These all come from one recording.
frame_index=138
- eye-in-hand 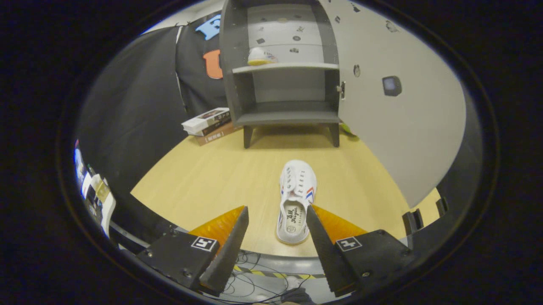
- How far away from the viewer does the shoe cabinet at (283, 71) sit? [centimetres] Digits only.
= 52.8
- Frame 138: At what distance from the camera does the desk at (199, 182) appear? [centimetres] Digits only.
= 35.6
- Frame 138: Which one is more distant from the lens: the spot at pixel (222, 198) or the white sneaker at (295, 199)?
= spot at pixel (222, 198)
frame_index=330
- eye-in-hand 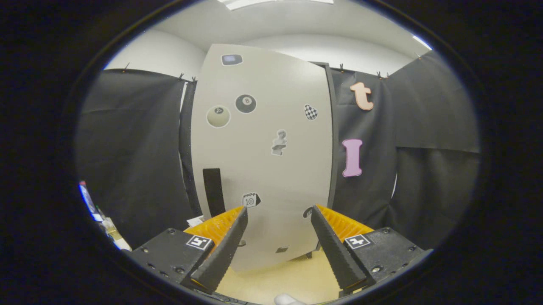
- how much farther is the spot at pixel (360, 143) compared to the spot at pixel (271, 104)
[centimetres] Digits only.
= 57.6
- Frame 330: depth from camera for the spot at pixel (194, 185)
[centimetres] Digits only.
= 94.6
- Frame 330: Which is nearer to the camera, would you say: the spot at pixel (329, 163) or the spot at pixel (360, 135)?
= spot at pixel (329, 163)
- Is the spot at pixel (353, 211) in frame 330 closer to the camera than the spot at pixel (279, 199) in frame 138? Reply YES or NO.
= NO
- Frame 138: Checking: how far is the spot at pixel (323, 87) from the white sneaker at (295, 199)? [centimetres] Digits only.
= 59.3
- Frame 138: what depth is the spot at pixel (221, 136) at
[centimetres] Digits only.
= 62.8
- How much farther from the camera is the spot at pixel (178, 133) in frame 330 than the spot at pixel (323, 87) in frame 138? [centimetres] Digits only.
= 40.4
